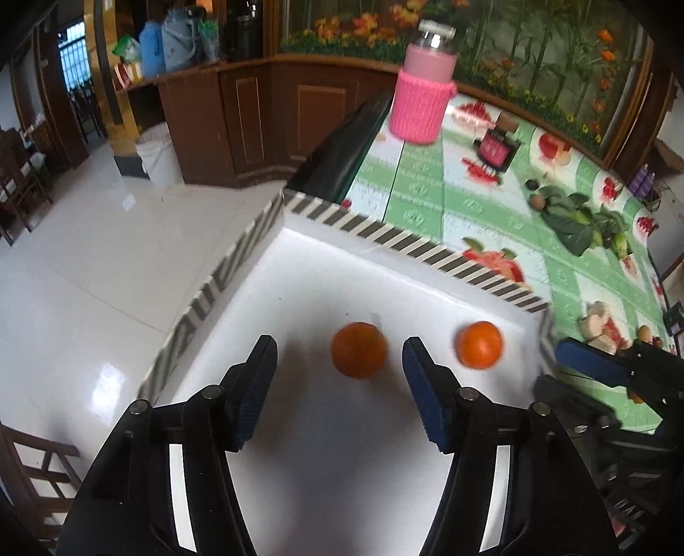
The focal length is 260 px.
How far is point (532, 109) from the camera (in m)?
0.774
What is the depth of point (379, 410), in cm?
13.7
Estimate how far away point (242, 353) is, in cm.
14.3
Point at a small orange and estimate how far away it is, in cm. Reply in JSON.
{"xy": [359, 346], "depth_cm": 12.9}
